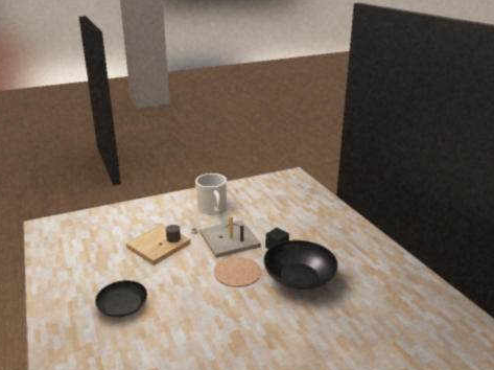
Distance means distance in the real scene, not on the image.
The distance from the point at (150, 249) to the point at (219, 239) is 0.162 m.
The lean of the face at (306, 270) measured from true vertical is 88°.
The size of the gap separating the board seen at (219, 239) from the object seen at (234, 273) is 0.014 m.
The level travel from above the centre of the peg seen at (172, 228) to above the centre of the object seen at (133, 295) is 0.221 m.
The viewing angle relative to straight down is 63°.
